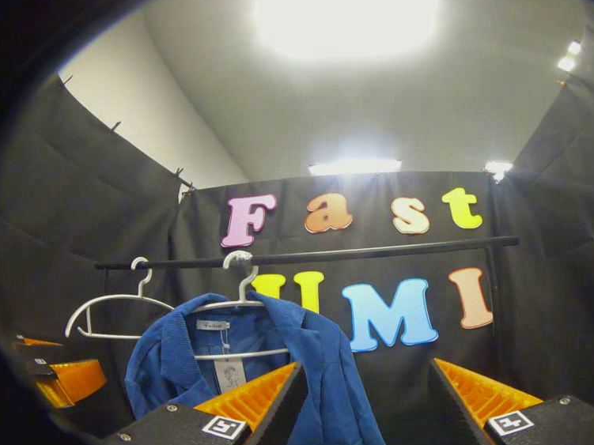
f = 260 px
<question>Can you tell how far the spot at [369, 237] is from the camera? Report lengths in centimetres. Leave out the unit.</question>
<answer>108.9</answer>
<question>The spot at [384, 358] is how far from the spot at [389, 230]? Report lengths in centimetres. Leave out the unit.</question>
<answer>62.8</answer>
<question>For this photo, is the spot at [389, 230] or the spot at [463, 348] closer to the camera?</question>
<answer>spot at [463, 348]</answer>
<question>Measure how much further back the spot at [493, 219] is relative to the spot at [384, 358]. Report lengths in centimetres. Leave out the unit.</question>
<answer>22.2</answer>
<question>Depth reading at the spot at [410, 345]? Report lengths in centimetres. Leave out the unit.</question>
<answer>76.0</answer>
